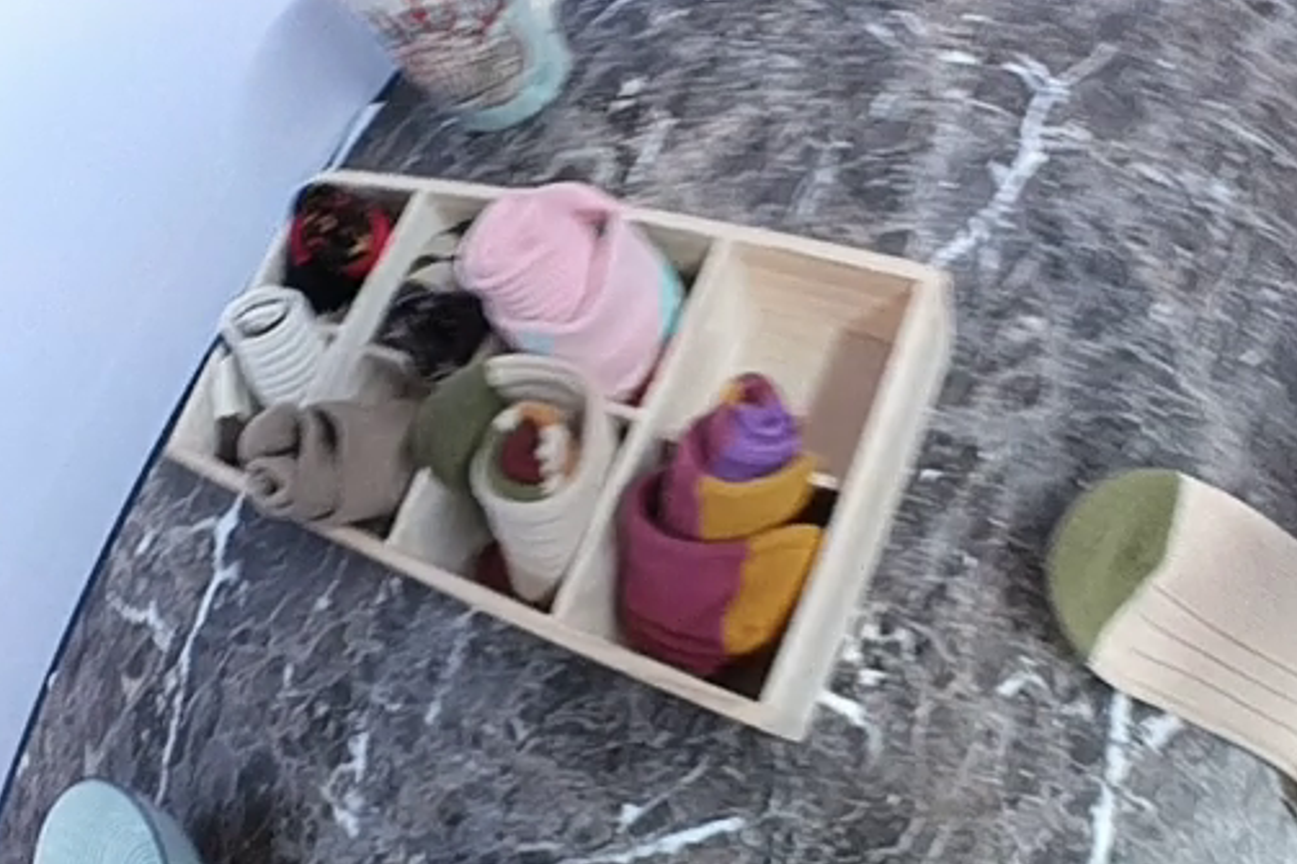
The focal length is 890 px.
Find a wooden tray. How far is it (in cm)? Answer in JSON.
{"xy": [847, 328], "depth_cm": 33.0}
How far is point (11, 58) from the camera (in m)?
0.319
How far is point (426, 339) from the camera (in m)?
0.324
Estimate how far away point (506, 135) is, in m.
0.445
